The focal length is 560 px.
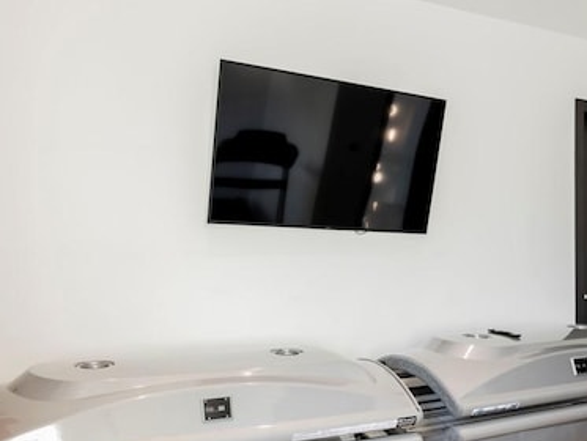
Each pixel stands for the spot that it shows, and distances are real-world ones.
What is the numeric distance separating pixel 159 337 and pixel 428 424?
1.30m

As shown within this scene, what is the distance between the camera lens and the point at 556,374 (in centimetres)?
265

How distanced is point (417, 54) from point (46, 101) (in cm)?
205

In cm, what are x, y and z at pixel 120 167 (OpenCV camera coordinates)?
(-79, -24, 255)

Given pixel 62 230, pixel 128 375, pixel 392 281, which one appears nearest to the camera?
pixel 128 375

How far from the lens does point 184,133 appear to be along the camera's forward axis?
2.69m

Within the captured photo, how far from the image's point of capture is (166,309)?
8.47 feet

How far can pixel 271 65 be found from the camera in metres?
2.91

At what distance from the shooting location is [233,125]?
2.62 metres

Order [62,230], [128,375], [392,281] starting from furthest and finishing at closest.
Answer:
1. [392,281]
2. [62,230]
3. [128,375]

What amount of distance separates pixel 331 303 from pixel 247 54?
4.43 feet

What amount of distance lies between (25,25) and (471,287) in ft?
8.92

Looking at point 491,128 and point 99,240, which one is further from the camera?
point 491,128

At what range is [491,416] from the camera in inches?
97.4

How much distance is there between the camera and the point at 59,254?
241 centimetres

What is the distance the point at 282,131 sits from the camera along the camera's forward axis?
272 cm

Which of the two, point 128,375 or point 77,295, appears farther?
point 77,295

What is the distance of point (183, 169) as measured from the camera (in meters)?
2.68

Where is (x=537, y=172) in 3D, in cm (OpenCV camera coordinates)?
(159, -31, 368)

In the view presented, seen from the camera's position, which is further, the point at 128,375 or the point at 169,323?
the point at 169,323

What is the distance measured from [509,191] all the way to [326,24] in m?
1.55

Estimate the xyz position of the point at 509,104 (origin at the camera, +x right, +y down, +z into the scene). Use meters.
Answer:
(1.37, -0.73, 3.60)

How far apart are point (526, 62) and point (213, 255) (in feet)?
8.00
